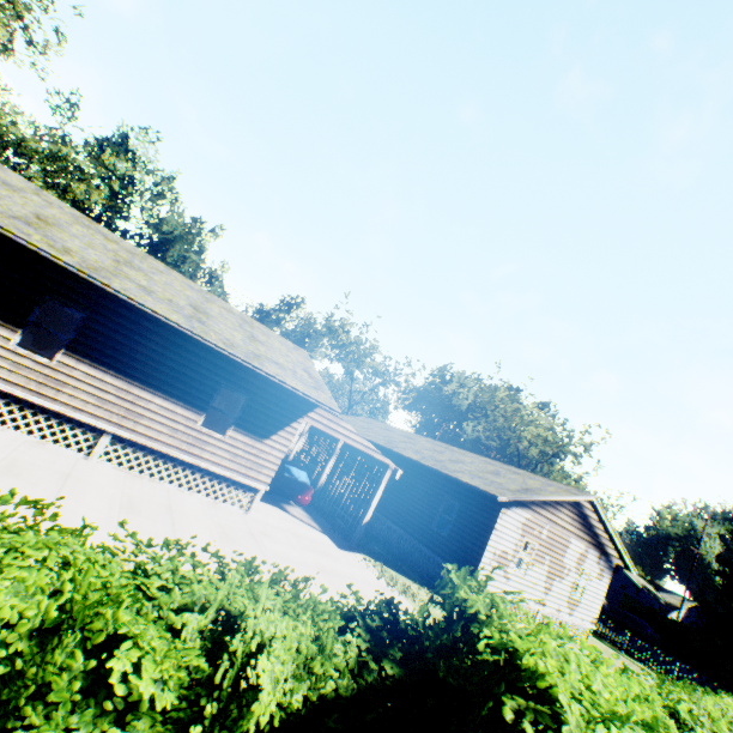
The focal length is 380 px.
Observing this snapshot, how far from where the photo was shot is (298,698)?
288 cm

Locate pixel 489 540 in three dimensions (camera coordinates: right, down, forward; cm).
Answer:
(496, 706, 1529)

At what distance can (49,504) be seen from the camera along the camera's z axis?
118 inches

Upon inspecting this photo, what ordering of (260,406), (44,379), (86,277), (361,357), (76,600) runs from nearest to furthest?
(76,600), (86,277), (44,379), (260,406), (361,357)

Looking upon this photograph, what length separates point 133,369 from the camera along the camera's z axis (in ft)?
36.9

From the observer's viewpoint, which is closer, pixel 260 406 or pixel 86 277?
pixel 86 277

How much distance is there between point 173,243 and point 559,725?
283ft

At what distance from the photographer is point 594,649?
3804 mm

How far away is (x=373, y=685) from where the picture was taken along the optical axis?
3330 millimetres

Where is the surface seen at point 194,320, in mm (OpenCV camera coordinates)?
(-5235, -1384, 11775)

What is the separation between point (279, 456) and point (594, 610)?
18.6m

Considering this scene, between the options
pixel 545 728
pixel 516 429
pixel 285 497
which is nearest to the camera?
pixel 545 728

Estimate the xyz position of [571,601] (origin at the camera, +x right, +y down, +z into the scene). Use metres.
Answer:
(10.05, 11.54, 18.43)

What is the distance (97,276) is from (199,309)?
3.63 metres

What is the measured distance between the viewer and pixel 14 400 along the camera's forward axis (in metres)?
10.1

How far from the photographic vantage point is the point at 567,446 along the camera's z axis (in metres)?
69.3

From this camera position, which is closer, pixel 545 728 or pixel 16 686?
pixel 16 686

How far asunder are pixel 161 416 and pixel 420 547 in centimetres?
1278

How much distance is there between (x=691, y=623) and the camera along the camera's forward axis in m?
48.0

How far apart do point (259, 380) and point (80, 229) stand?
752 cm

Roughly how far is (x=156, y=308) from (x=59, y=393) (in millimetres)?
3465

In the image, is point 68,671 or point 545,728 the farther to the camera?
point 545,728

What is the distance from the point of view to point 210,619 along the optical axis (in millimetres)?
2775
